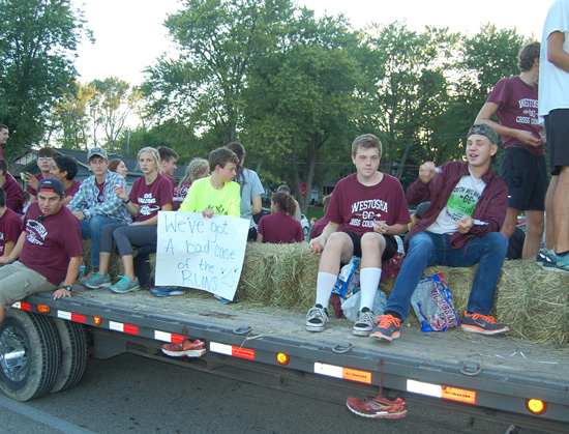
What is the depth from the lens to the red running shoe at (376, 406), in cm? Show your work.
Edge pixels: (346, 406), (406, 406)
Actual size across the view ≈ 31.3 cm
Apparent size = 406 − 346 = 60 px
Focal length ≈ 490 px
Depth = focal length × actual size ÷ apparent size = 490 × 31.3 ÷ 60 = 255.6 cm
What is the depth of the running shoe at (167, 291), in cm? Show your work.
Edge pixels: (150, 291), (185, 292)
Actual size across the view ≈ 33.2 cm
Apparent size = √((185 − 150)² + (292 − 291)²) = 35 px
Depth = focal length × actual size ÷ apparent size = 490 × 33.2 ÷ 35 = 464.8 cm
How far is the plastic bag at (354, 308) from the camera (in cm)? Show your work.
Edge pixels: (341, 308), (386, 300)
Actual size across the view ≈ 33.2 cm
Apparent size = √((386 − 341)² + (308 − 300)²) = 46 px
Depth = focal length × actual size ÷ apparent size = 490 × 33.2 ÷ 46 = 353.7 cm
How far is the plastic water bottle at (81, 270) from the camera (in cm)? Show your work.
Edge pixels: (83, 261), (80, 280)
Actual size across the view ≈ 21.3 cm
Apparent size = √((83 − 80)² + (280 − 261)²) = 19 px
Depth = focal length × actual size ÷ apparent size = 490 × 21.3 ÷ 19 = 549.3 cm
